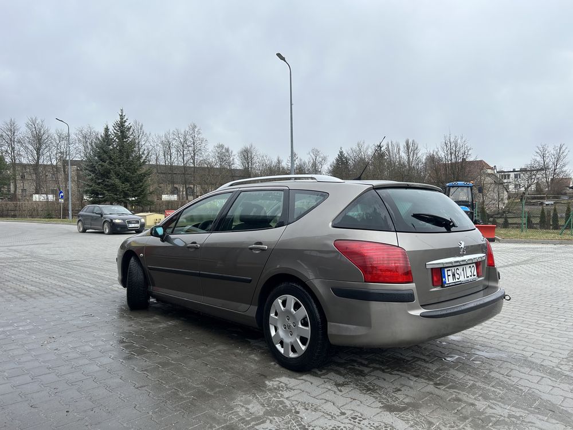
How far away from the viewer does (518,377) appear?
3.52m

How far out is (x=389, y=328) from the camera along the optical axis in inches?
122

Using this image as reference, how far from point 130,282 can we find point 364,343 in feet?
11.9

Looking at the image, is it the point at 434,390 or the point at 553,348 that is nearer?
the point at 434,390

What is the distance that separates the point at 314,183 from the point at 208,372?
1.90m

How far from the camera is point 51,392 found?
3.20m

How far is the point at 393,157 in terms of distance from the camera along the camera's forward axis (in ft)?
200

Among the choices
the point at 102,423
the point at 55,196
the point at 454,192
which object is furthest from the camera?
the point at 55,196

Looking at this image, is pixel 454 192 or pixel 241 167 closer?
pixel 454 192

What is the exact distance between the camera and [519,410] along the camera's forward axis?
9.60 feet

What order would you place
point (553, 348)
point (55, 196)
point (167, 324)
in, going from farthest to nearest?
1. point (55, 196)
2. point (167, 324)
3. point (553, 348)

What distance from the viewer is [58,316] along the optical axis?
5445mm

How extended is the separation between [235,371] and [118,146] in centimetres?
3848

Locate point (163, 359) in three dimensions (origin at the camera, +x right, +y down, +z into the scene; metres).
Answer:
(-1.13, 1.33, 3.87)

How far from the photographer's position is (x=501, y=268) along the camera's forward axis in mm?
10133

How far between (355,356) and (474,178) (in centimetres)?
3588

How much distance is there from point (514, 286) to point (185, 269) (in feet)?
20.2

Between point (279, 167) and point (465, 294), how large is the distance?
66118 millimetres

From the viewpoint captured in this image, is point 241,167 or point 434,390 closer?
point 434,390

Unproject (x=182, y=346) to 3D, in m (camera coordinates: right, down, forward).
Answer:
(-1.05, 1.33, 4.25)

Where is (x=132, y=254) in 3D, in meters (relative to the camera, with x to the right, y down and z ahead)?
(-2.13, 0.55, 5.80)

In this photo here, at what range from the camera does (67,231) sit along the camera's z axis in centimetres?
2459

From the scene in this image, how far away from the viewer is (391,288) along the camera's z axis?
122 inches
